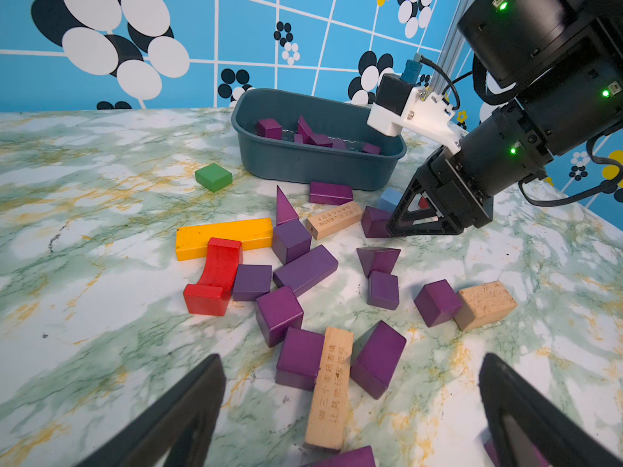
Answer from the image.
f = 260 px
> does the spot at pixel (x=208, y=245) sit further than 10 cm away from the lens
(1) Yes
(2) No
1
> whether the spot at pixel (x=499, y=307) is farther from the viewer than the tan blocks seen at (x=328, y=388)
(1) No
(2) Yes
2
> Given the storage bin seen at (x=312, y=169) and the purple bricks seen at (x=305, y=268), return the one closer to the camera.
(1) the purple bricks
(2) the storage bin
1
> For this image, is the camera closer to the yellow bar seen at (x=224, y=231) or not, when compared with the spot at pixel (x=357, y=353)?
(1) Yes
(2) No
2
